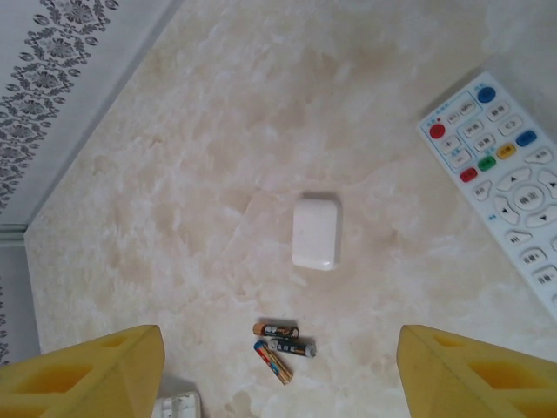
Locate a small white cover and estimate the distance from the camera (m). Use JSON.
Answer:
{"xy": [316, 232], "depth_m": 0.262}

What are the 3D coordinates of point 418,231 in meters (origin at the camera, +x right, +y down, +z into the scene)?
(0.092, 0.012, 0.224)

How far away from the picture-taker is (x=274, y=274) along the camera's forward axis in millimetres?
299

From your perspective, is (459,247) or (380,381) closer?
(459,247)

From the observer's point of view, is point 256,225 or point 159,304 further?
point 159,304

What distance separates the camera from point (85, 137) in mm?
546

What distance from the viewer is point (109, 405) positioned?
0.217 ft

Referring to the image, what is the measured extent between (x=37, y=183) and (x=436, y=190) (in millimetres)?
708

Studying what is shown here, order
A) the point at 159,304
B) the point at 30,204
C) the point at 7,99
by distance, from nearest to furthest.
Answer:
1. the point at 159,304
2. the point at 7,99
3. the point at 30,204

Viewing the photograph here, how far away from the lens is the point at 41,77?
0.462 meters

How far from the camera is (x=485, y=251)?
20.0 centimetres

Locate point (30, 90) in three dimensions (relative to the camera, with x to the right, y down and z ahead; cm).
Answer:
(-34.5, -17.1, 47.2)

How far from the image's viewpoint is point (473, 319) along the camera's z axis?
8.01 inches

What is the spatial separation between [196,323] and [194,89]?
0.253 metres

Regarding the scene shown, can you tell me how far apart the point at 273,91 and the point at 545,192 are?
21.5 centimetres

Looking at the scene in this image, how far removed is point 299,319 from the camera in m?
0.281

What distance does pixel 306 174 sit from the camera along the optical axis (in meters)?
0.280

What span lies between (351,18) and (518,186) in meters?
0.171
